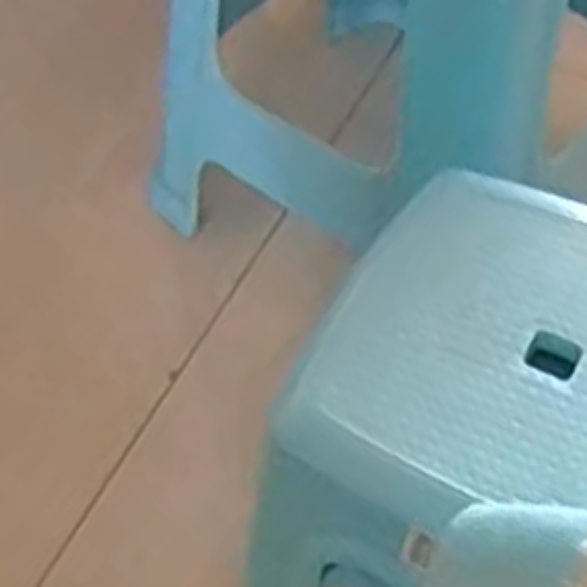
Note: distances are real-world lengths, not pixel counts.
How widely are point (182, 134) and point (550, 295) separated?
46.8 centimetres

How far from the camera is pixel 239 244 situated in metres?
1.18

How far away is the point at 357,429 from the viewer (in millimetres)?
685

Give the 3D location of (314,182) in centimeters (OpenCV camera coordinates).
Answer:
(1.8, -9.7, 116.0)

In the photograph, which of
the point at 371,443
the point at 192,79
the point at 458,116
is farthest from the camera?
the point at 192,79

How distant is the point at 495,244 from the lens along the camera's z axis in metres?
0.74

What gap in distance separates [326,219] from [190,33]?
0.23 metres

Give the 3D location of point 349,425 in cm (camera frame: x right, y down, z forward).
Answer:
(2.8, 6.7, 68.5)

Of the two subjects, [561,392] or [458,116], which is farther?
[458,116]

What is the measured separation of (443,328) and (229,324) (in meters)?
0.42

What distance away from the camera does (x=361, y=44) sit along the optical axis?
130.7cm

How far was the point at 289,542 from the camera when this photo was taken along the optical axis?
0.72m

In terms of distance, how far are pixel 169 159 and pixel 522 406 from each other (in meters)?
0.53

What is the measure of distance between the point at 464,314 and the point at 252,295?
0.44 metres

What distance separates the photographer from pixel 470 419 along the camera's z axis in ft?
2.26

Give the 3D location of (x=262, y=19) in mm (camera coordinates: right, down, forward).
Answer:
(-30, -267, 1278)

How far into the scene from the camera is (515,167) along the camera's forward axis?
2.994 feet

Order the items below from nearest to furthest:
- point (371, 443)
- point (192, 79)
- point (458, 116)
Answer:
point (371, 443) → point (458, 116) → point (192, 79)

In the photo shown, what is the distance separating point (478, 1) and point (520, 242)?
199mm

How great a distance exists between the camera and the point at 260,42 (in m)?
1.29

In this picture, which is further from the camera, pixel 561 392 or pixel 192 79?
pixel 192 79

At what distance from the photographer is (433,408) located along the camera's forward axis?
0.69 meters

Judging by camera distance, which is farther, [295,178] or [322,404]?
[295,178]
